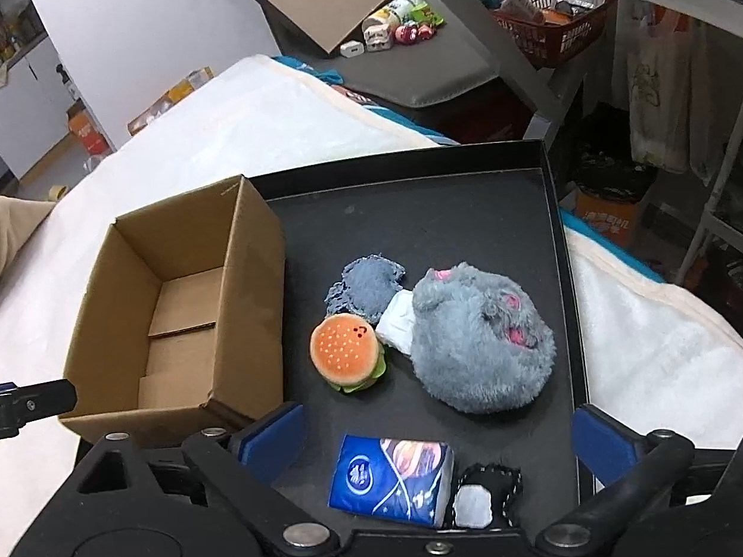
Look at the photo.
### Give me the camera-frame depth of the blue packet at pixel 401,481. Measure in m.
0.252 metres

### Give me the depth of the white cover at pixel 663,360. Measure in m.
0.284 metres

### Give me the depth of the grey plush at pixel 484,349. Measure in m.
0.250 metres

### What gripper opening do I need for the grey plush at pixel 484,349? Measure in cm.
9.0 centimetres

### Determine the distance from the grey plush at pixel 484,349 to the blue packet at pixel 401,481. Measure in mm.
94 millimetres

